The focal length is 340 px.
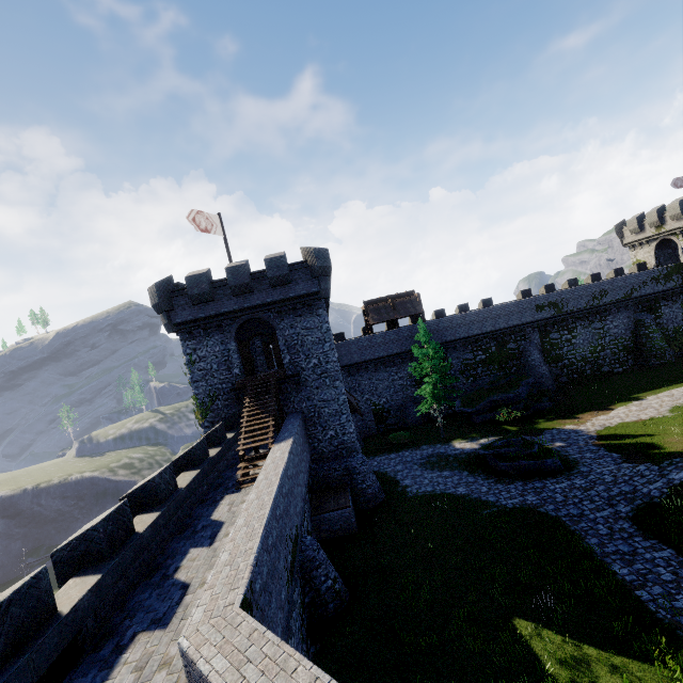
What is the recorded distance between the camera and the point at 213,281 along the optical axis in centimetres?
2200

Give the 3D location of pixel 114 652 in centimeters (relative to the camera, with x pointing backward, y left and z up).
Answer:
(-728, 483, -663)

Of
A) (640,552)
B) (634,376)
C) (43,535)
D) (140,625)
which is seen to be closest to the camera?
(140,625)

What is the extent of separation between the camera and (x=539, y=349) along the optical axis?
38.0 metres

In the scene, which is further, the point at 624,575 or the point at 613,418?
the point at 613,418

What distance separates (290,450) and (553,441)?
20043 mm

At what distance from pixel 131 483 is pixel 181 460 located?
80899 mm

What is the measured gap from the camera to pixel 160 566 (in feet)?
33.3

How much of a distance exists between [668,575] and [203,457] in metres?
18.8

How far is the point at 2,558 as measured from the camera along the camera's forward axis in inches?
2753

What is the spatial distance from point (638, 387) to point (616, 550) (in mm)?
24564

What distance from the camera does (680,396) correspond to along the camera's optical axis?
89.0ft

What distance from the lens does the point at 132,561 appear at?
375 inches

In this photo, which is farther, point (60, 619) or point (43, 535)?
point (43, 535)

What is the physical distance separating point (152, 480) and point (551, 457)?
2125cm

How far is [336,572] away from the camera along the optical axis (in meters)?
15.1

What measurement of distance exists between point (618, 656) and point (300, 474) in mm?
12236

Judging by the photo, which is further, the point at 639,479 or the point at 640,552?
the point at 639,479

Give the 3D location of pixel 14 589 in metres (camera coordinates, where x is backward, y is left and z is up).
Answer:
(-6.65, 6.37, -4.83)

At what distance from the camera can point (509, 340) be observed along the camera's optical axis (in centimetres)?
3784

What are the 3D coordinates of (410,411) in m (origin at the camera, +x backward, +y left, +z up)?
(-36.72, -7.40, -7.52)

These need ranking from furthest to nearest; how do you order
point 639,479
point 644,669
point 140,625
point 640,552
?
point 639,479, point 640,552, point 644,669, point 140,625

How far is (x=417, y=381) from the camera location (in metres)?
37.5
